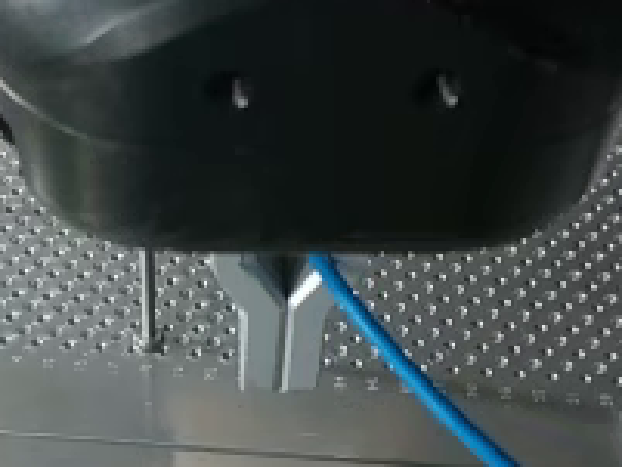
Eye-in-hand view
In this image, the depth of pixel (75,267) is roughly 62 cm.
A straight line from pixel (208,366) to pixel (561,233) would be 28 cm long.
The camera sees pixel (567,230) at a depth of 70 cm.
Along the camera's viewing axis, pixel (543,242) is 69 cm out.
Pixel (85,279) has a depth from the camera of 61 cm.
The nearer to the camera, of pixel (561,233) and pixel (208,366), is pixel (208,366).
